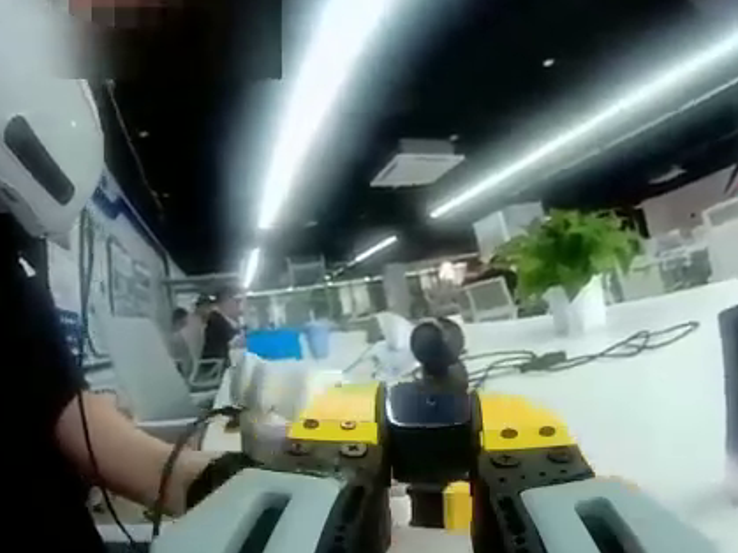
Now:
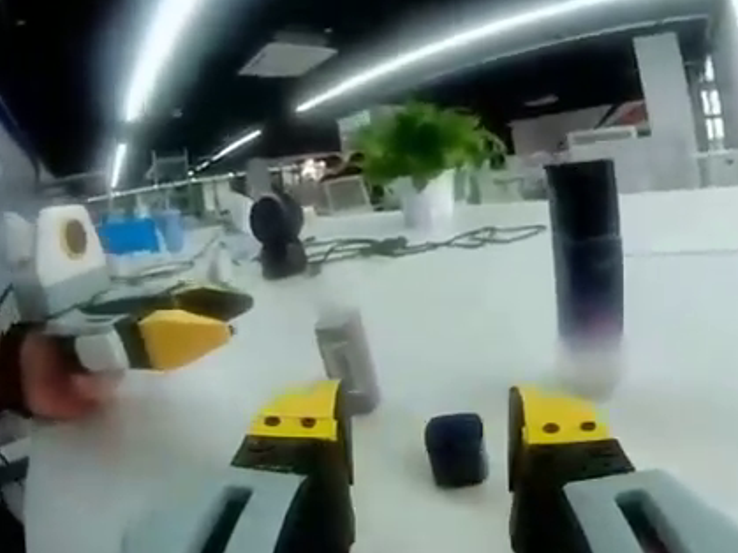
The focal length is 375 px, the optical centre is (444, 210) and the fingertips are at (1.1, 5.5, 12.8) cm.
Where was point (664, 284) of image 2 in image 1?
out of view
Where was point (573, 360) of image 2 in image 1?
out of view
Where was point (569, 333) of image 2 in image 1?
[737, 452]
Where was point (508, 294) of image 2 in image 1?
[672, 407]
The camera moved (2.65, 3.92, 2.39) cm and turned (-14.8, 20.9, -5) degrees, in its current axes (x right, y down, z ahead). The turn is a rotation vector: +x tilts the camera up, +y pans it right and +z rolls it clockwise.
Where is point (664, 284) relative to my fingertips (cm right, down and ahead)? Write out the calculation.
In image 1: out of view, so can't triangulate
Estimated depth ≈ 29.6 cm
Right of the camera ≈ 20.3 cm
Down from the camera ≈ 6.8 cm
From the fingertips = (right, down, depth) − fingertips = (20.3, 6.8, 29.6) − (1.1, 5.5, 12.8) = (19.2, 1.3, 16.8) cm
Would the fingertips close on that exact spot? no
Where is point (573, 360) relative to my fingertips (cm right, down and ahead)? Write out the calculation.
In image 1: out of view, so can't triangulate
Estimated depth ≈ 17.6 cm
Right of the camera ≈ 6.7 cm
Down from the camera ≈ 7.8 cm
From the fingertips = (right, down, depth) − fingertips = (6.7, 7.8, 17.6) − (1.1, 5.5, 12.8) = (5.6, 2.3, 4.8) cm
Would the fingertips close on that exact spot? no
